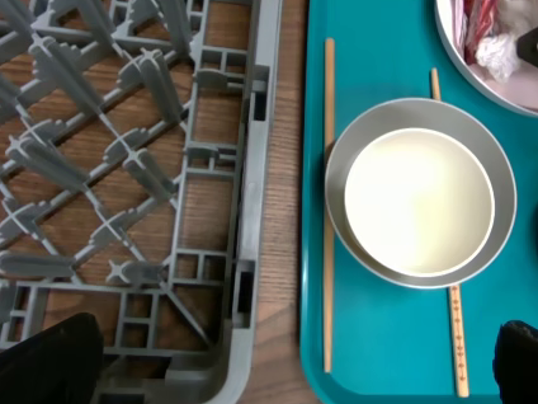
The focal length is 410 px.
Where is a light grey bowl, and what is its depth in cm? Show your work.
Position in the image: (402, 113)
Edges: (351, 123), (490, 262)
Apparent size = sqrt((490 - 351)^2 + (262 - 123)^2) = 197 px
Actual size ≈ 11.8 cm
Distance = focal length * actual size / apparent size = 410 * 11.8 / 197 = 24.6 cm
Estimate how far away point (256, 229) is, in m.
0.184
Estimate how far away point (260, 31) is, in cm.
20.4
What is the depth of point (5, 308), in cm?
23.4
